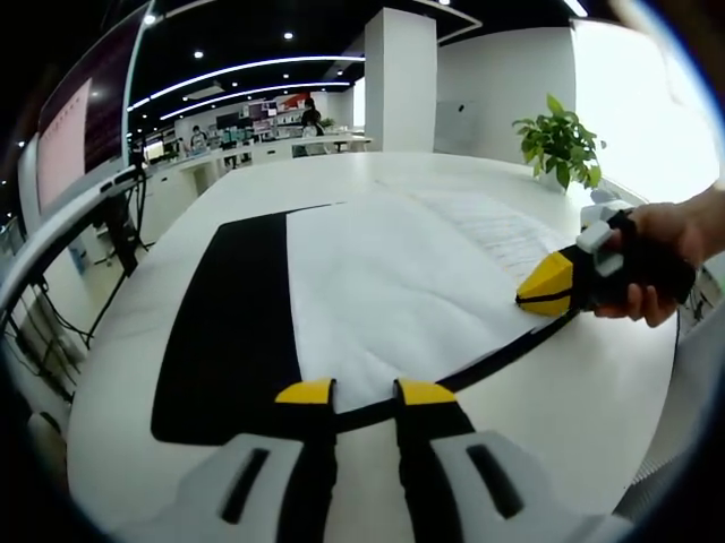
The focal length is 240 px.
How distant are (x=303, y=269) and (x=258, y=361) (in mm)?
100

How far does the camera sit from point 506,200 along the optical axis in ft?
1.387

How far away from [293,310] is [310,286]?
29mm

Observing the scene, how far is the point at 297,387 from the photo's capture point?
0.321 ft

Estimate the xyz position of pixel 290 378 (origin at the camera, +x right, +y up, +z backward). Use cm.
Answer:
(-4.4, -6.3, -12.6)

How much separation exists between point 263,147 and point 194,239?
2069 mm

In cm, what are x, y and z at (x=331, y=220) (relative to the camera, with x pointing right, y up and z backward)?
(-4.4, 6.7, -30.4)

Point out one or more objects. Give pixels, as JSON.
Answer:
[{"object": "potted plant", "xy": [557, 140]}]

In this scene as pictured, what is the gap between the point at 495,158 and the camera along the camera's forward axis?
2.389 meters

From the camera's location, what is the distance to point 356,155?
85.8cm

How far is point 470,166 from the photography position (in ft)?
2.520

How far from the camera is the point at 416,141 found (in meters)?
2.614

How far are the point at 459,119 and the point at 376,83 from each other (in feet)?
4.264

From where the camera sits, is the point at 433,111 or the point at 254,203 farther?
the point at 433,111

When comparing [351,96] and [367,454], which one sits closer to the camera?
[367,454]

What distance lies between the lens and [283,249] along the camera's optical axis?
0.249 meters

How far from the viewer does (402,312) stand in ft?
0.541

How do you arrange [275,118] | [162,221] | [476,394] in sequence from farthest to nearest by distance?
[275,118] > [162,221] > [476,394]
